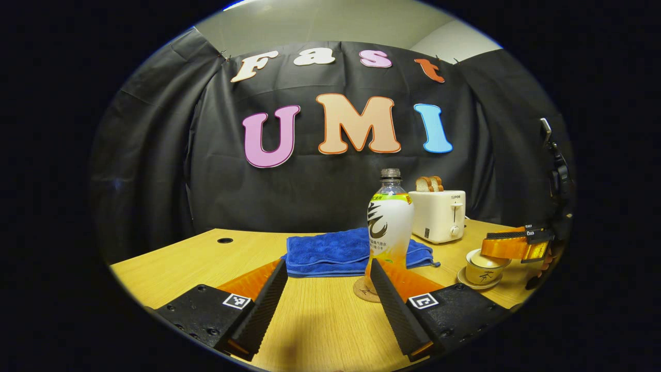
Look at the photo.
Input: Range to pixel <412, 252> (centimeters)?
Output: Its depth is about 31.6 centimeters.
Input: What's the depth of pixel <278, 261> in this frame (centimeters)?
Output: Depth: 12.9 centimeters.
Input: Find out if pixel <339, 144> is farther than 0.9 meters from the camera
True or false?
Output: False
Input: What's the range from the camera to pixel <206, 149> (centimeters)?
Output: Its depth is about 58.3 centimeters.
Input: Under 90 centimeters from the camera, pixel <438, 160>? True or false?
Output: True
